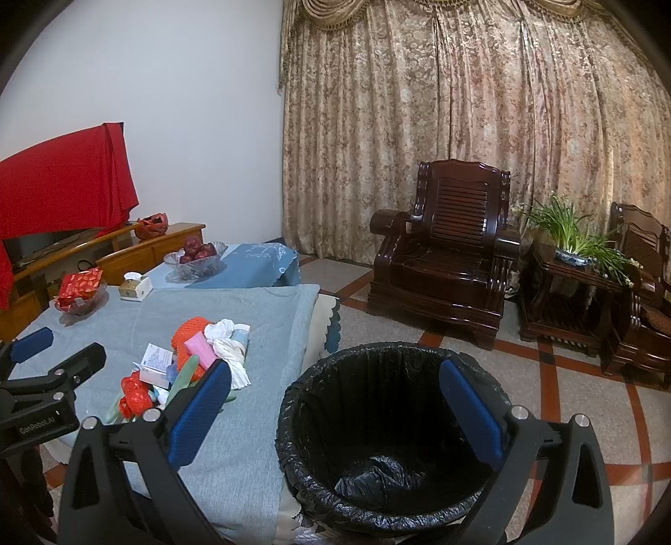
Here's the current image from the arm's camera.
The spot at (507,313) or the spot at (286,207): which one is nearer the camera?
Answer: The spot at (507,313), by the look of it.
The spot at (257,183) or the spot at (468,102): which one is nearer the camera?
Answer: The spot at (468,102), by the look of it.
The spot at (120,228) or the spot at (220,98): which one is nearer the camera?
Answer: The spot at (120,228), by the look of it.
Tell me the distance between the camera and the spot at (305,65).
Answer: Its depth is about 1.98 m.
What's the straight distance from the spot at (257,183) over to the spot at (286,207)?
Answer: It comes to 0.46 m.
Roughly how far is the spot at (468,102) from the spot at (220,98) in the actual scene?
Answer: I'd say 2.10 m.
